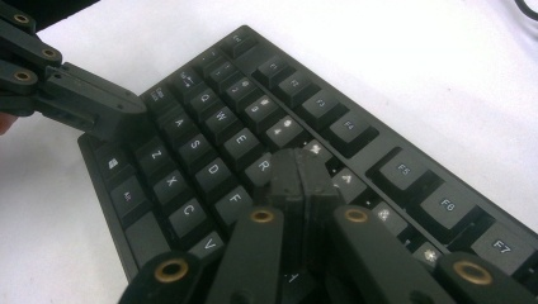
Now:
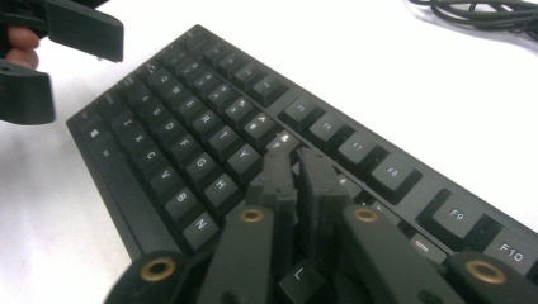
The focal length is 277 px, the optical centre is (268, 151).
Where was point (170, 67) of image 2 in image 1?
[210, 79]
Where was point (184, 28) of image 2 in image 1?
[224, 25]
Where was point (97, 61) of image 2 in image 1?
[117, 54]
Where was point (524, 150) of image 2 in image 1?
out of view
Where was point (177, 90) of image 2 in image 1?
[218, 112]
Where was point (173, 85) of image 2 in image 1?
[213, 104]
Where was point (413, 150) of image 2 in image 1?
out of view
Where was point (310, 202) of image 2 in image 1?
on the gripper
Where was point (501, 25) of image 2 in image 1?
out of view
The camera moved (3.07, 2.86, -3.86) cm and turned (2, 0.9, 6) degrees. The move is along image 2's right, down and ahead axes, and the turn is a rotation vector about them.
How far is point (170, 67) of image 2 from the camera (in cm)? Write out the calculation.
Match in image 1: (210, 79)
Lens distortion: small
With the camera's turn undone = (210, 79) rotated by (-2, -0.9, -6) degrees = (199, 96)
Disparity in x = 199 − 170 = 29 px
Pixels from centre = 199 − 268 = -69 px
Depth = (focal length × move right − pixels from centre × move ahead) / disparity = (277 × 3.07 − (-69) × (-3.86)) / 29 = (850.39 − 266.34) / 29 = 584.05 / 29 = 20.1 cm
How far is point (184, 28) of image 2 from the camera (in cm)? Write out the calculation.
Match in image 1: (224, 25)
Lens distortion: small
With the camera's turn undone = (224, 25) rotated by (-2, -0.9, -6) degrees = (208, 42)
Disparity in x = 208 − 184 = 24 px
Pixels from centre = 208 − 268 = -60 px
Depth = (focal length × move right − pixels from centre × move ahead) / disparity = (277 × 3.07 − (-60) × (-3.86)) / 24 = (850.39 − 231.6) / 24 = 618.79 / 24 = 25.8 cm
